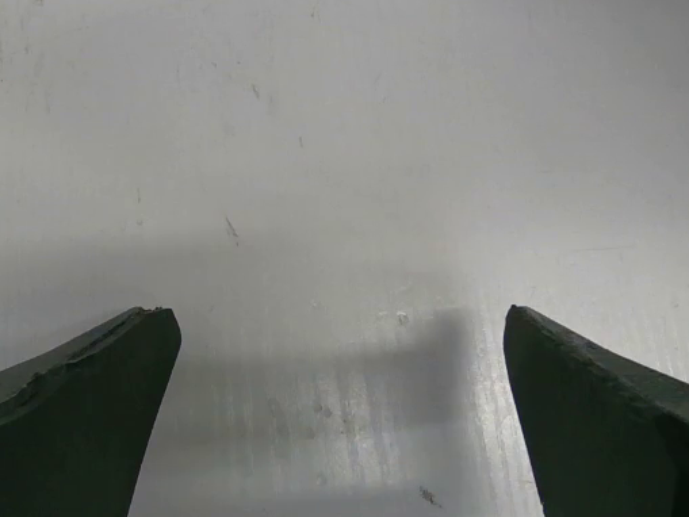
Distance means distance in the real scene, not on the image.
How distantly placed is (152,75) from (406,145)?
3.39 inches

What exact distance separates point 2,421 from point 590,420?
0.090 m

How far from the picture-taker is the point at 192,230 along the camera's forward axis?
17.3 centimetres

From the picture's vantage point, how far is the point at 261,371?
163 mm

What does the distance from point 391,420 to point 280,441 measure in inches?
1.21

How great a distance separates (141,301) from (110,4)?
0.110 metres

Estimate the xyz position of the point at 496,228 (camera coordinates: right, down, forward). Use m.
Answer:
(0.047, -0.010, 0.185)

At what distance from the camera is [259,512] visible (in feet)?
0.501

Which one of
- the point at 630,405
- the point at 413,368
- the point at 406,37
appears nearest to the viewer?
the point at 630,405

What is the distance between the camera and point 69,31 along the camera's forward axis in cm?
19.2

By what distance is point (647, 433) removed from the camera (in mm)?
82

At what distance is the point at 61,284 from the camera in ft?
0.541

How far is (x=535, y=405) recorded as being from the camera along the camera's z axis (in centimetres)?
12.8

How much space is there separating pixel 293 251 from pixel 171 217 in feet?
0.123

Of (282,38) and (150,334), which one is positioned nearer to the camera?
(150,334)

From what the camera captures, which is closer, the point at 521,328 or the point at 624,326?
the point at 521,328

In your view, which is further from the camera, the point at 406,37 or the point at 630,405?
the point at 406,37

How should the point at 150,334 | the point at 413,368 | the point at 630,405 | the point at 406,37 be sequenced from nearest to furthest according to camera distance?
the point at 630,405
the point at 150,334
the point at 413,368
the point at 406,37

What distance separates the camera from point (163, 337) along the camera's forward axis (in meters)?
0.144

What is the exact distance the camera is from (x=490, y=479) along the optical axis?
161 mm

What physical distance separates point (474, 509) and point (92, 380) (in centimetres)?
10.6

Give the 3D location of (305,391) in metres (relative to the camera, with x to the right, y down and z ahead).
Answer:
(-0.011, 0.037, 0.163)

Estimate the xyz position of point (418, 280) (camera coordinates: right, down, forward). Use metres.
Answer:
(0.022, 0.007, 0.176)
